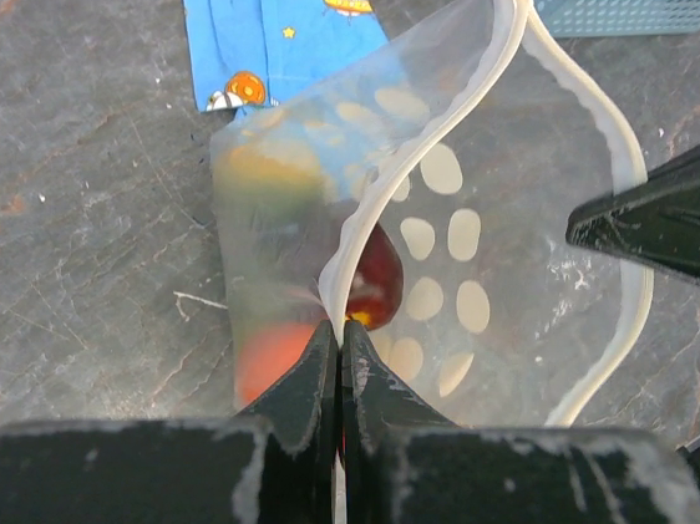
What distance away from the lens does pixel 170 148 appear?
1.315 ft

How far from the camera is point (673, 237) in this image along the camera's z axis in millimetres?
182

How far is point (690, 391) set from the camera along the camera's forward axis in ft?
1.711

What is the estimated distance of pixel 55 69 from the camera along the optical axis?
1.261 feet

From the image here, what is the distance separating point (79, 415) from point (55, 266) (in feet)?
0.366

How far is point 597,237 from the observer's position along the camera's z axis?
0.634 ft

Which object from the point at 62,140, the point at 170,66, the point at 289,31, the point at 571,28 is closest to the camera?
the point at 62,140

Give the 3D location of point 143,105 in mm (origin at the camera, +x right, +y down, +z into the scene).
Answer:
(-171, -130, 400)

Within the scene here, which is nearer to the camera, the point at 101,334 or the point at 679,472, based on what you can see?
the point at 679,472

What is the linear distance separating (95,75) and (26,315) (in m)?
0.198

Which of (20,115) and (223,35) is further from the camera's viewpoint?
(223,35)

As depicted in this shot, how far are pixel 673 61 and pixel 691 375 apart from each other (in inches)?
14.93

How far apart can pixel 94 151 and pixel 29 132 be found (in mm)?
48

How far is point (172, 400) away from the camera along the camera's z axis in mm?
371

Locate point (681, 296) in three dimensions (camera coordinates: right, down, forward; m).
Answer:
(0.371, 0.039, 0.539)

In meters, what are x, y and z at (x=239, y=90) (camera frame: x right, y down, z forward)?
(-0.094, -0.147, 0.416)

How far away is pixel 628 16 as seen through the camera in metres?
0.523

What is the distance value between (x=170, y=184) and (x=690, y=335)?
56.2 cm

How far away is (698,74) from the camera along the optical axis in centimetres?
60.7

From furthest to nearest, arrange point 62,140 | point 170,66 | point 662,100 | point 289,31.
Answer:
point 662,100 → point 289,31 → point 170,66 → point 62,140

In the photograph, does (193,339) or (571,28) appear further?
(571,28)

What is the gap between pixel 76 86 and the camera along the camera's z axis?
38.7 cm

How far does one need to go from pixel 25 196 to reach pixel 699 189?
0.417 metres
